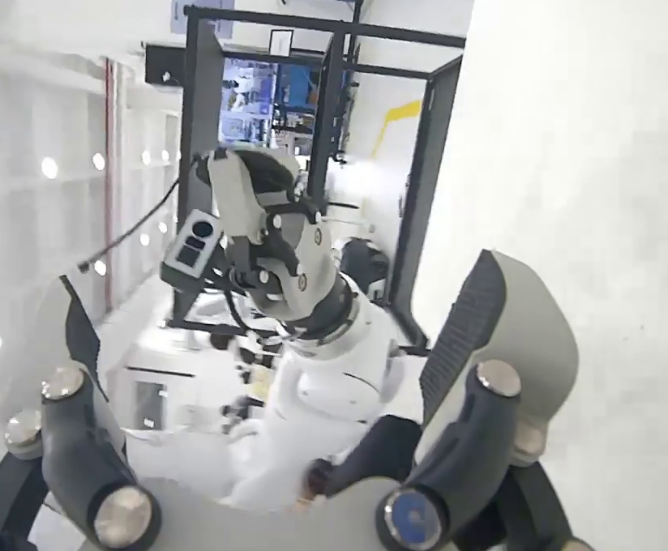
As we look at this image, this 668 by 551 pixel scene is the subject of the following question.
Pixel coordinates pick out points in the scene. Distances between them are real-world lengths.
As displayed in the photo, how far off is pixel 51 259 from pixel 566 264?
4.350 metres

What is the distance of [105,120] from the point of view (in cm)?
382.8

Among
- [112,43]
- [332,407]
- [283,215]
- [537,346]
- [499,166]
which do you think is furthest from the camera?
[112,43]

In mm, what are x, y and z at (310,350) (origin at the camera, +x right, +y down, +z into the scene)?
(-20, 59, 322)

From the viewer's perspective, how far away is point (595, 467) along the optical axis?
287 millimetres

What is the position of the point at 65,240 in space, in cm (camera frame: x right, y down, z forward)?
(-274.3, -33.0, 365.8)

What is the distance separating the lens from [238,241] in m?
0.230

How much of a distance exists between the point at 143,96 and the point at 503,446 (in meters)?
5.135

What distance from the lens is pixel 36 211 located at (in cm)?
319.7

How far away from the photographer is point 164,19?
2.705 m

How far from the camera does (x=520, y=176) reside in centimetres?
39.0

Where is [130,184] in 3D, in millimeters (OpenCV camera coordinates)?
(-2446, -1071, 4349)

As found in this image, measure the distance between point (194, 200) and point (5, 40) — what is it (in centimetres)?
305.4

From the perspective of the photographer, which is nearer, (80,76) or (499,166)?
(499,166)

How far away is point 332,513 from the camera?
68 millimetres

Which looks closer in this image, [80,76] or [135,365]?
[80,76]

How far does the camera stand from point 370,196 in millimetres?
3434

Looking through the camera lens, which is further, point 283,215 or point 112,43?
point 112,43

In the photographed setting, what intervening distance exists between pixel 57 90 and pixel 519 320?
4.403 meters

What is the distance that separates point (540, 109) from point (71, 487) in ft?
1.398

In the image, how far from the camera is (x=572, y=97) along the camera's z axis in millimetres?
323

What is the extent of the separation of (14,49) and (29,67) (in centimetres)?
19.1

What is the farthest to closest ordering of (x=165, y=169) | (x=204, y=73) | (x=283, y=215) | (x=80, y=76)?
(x=165, y=169), (x=80, y=76), (x=204, y=73), (x=283, y=215)
